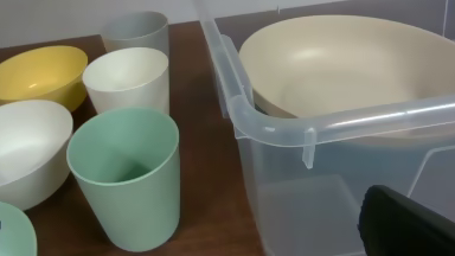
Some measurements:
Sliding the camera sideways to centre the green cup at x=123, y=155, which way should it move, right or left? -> left
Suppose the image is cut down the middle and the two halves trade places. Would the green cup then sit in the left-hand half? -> no
